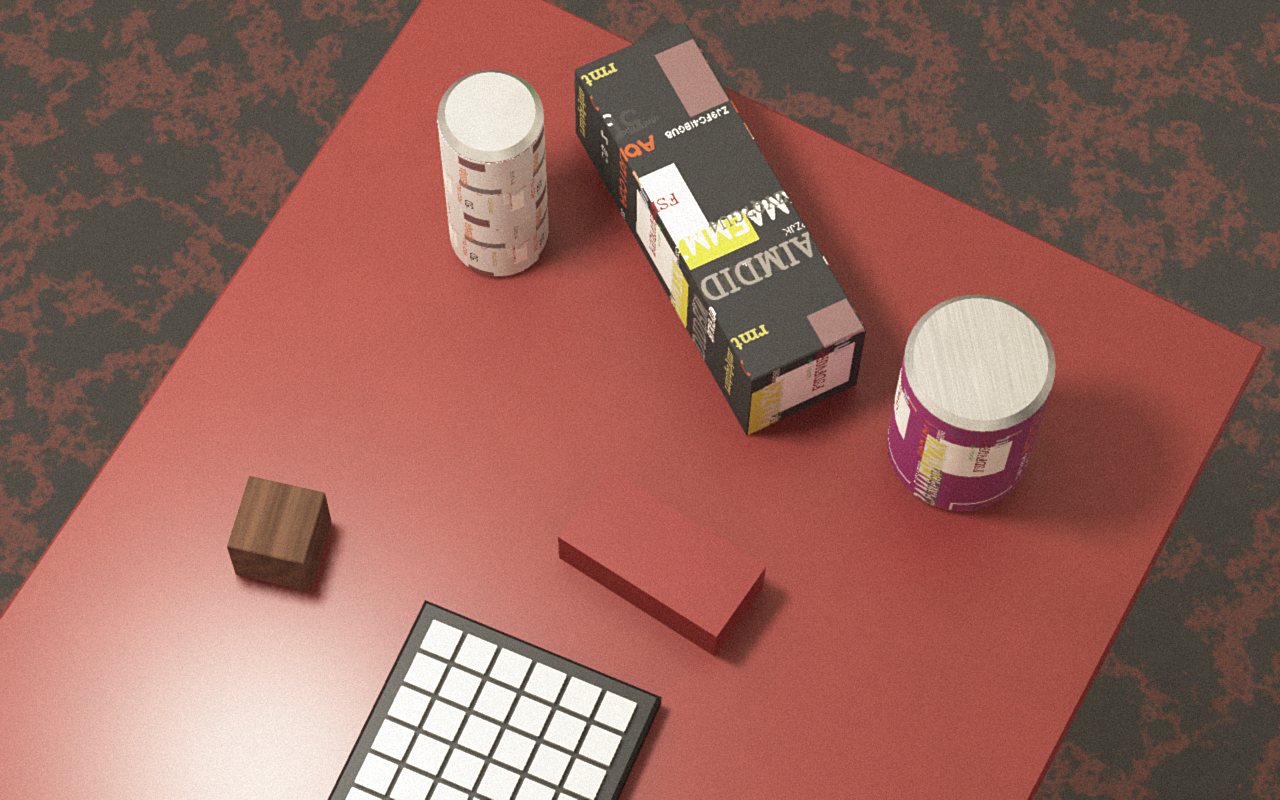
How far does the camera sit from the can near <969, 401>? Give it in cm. 145 centimetres
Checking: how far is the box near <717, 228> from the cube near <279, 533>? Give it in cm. 27 centimetres
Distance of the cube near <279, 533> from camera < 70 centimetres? no
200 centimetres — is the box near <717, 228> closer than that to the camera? yes
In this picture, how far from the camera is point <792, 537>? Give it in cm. 154 centimetres
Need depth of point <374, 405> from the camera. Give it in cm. 157 centimetres
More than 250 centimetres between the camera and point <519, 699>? no
